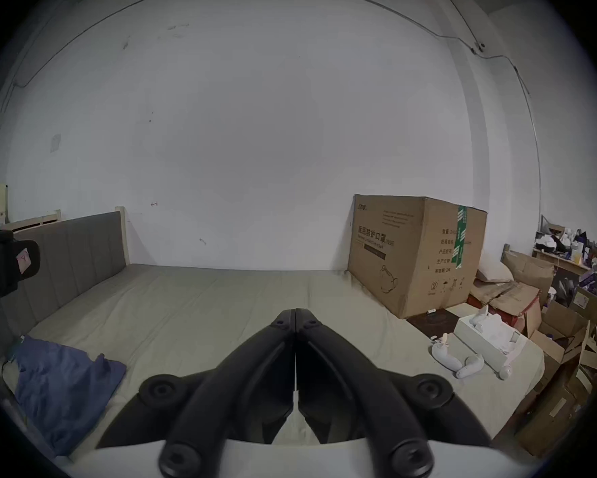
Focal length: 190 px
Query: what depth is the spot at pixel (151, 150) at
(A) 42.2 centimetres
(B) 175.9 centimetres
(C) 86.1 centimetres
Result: (C) 86.1 centimetres
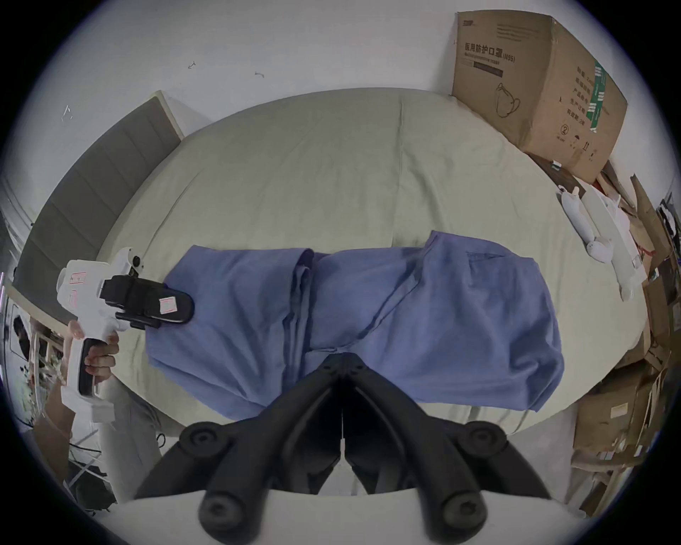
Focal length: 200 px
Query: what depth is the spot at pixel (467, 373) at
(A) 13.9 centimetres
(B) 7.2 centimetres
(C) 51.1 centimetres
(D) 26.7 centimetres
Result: (A) 13.9 centimetres
